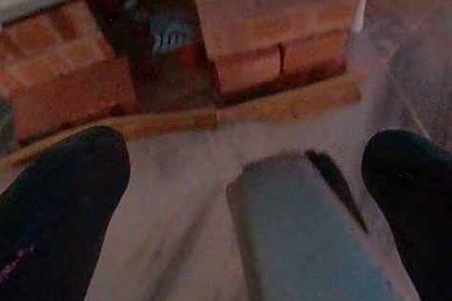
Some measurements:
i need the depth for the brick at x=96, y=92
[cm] I'd estimate 61.3 cm.
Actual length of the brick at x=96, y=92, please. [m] 0.193 m, roughly.
